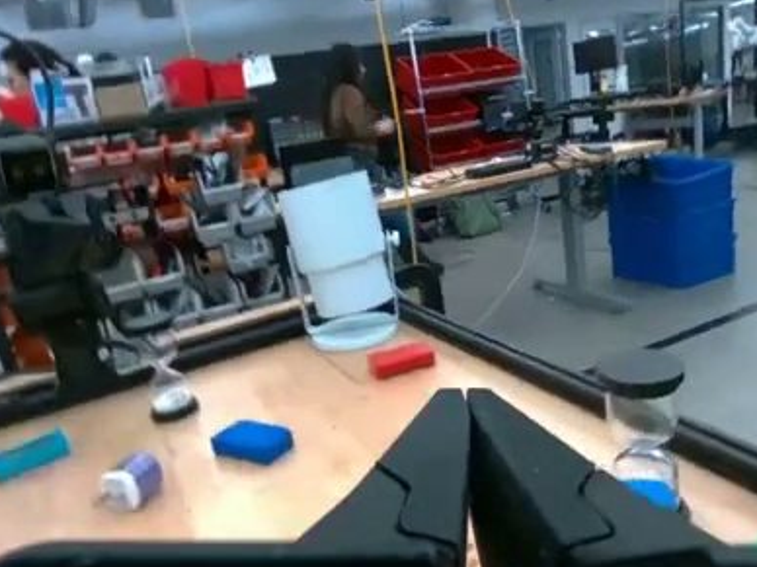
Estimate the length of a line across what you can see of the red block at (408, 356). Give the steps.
Physical span ≈ 6.3 cm
Opposite edges: (371, 368), (431, 350)
Span in pixels = √((431 - 371)² + (368 - 350)²) = 63 px
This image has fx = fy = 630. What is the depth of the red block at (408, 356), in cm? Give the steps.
Depth = focal length × physical span / span in pixels = 630 × 6.3 / 63 = 63.0 cm
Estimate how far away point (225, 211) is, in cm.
226.0
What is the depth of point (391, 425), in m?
0.532
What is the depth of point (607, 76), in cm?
511.6
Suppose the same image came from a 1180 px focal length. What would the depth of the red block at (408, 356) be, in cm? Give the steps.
Depth = focal length × physical span / span in pixels = 1180 × 6.3 / 63 = 118.0 cm
